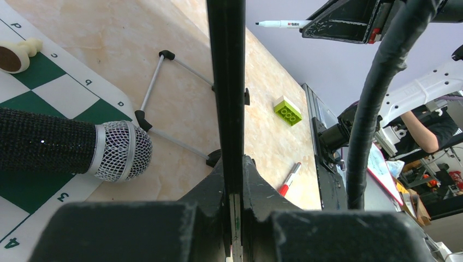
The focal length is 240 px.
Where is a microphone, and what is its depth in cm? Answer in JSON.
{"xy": [50, 144], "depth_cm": 15.2}
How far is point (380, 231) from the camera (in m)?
0.032
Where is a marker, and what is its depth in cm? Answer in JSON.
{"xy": [278, 24], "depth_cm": 32.1}
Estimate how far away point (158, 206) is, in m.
0.034
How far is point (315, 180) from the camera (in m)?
0.510
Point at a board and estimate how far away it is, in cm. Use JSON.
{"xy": [58, 89], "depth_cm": 21.1}
